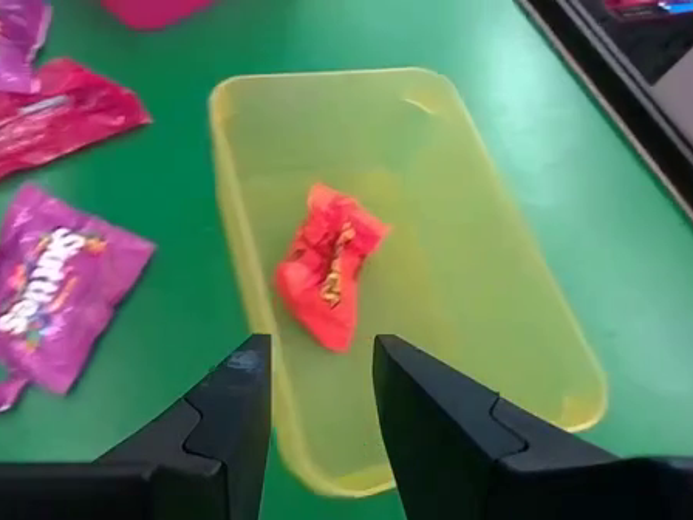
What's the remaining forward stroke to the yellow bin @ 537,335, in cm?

10.1 cm

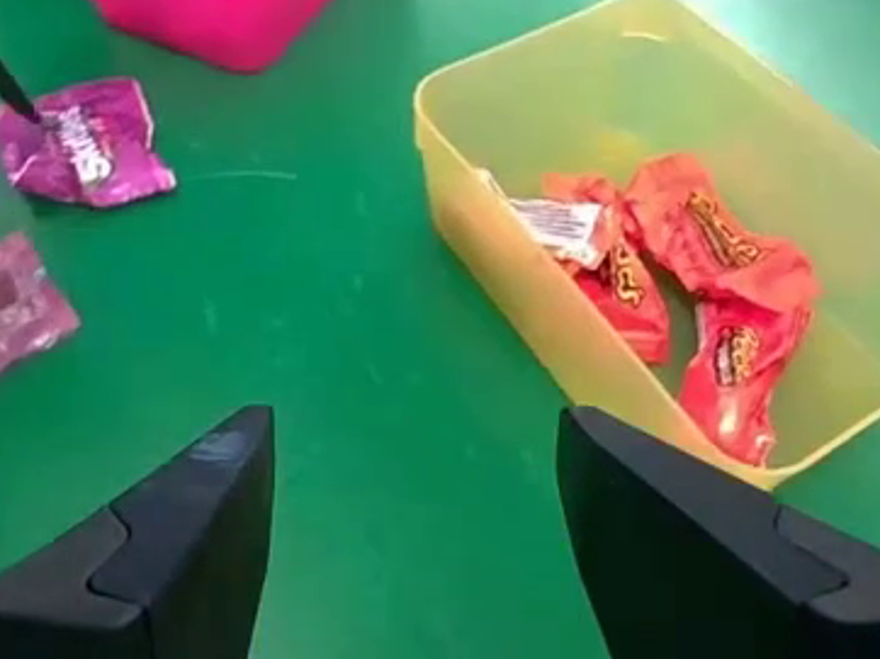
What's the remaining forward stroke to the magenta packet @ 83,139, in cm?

26.9 cm

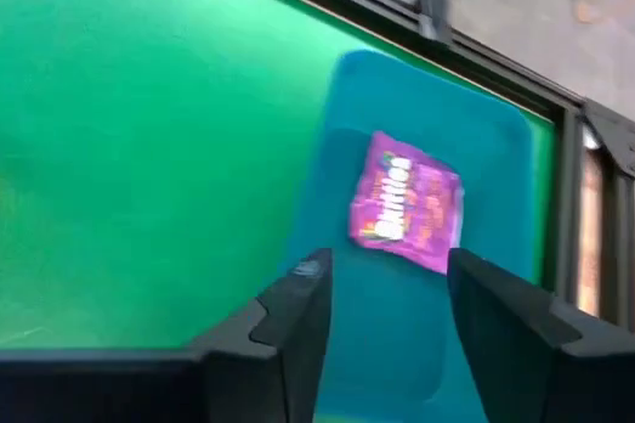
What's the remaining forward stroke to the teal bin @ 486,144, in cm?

17.1 cm

